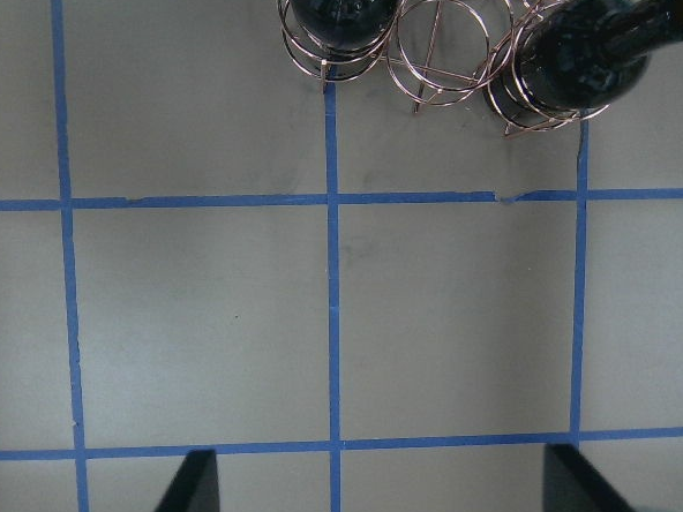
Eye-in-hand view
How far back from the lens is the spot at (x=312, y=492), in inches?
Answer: about 20.6 inches
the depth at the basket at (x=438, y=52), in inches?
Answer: about 19.1 inches
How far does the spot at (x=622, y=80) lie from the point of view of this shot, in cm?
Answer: about 32.6 centimetres
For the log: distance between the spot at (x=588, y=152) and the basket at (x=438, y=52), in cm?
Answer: about 17.0 centimetres
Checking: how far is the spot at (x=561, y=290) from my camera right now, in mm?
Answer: about 513 millimetres
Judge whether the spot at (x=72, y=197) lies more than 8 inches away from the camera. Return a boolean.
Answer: true
